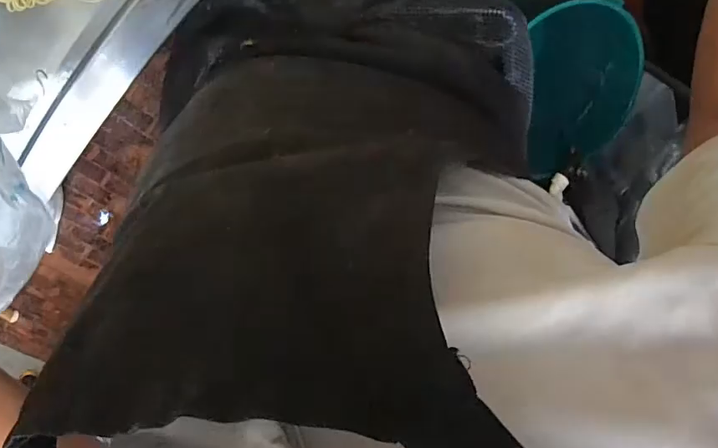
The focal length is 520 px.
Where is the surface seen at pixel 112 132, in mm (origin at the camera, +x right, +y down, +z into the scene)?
(-252, -90, 478)

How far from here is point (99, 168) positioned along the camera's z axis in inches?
19.36

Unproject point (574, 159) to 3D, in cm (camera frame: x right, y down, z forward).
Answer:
(52.1, -15.3, 117.0)

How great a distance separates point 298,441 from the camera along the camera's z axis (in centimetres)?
17.5

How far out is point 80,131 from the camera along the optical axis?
18.68 inches

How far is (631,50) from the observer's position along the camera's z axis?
975mm

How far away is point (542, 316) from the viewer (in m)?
0.164

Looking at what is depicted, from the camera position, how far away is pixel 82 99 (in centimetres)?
45.9

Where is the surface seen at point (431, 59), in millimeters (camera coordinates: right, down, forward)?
(54, -123, 371)

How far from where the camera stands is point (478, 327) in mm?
165

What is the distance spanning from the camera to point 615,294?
0.531 ft

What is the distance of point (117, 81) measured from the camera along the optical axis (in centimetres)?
45.8
